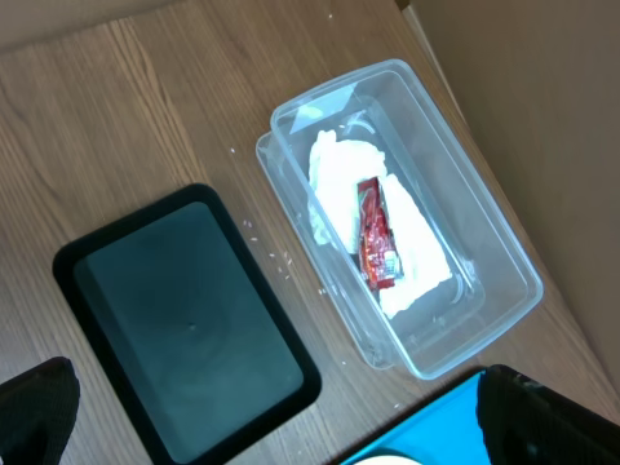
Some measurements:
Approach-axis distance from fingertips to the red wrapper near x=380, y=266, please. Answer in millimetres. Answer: 360 mm
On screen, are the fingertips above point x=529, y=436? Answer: yes
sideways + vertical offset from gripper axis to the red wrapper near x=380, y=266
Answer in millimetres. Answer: 118 mm right, 182 mm down
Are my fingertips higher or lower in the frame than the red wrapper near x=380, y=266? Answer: lower
